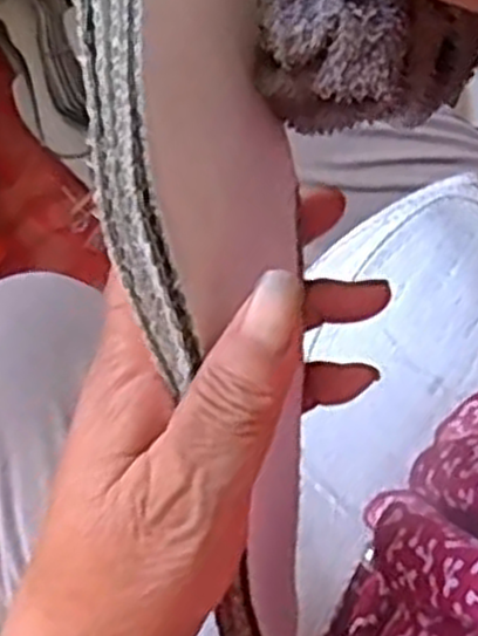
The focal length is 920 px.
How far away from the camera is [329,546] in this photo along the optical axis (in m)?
0.370

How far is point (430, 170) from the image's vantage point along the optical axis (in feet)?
1.435

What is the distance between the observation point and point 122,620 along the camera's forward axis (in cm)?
22.2

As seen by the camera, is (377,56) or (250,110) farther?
(250,110)

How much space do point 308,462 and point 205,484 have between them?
16.8 centimetres

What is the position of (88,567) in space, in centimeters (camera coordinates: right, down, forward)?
(-3.5, 5.7, 22.0)

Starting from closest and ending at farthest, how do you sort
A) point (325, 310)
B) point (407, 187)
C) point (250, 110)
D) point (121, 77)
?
point (121, 77)
point (250, 110)
point (325, 310)
point (407, 187)

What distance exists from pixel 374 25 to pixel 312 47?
16 millimetres

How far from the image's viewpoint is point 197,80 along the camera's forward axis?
0.228 metres

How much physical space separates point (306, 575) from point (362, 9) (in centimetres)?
22.7

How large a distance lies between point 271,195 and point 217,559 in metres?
0.101

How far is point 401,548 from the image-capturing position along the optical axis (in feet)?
0.986

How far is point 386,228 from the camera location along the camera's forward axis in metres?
0.401

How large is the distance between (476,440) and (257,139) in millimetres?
146

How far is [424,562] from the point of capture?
28.6 cm

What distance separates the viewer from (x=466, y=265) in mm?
393

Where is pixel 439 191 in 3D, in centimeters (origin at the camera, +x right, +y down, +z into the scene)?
(9.2, -5.8, 41.6)

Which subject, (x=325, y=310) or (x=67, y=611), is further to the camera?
(x=325, y=310)

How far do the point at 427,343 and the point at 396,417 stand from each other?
0.109ft

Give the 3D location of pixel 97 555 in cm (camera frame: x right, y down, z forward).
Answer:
(-3.3, 5.4, 21.8)

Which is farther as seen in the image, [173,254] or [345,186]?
[345,186]

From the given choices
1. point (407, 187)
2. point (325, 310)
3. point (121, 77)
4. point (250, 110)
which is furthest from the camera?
point (407, 187)

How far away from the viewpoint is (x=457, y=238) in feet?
1.298
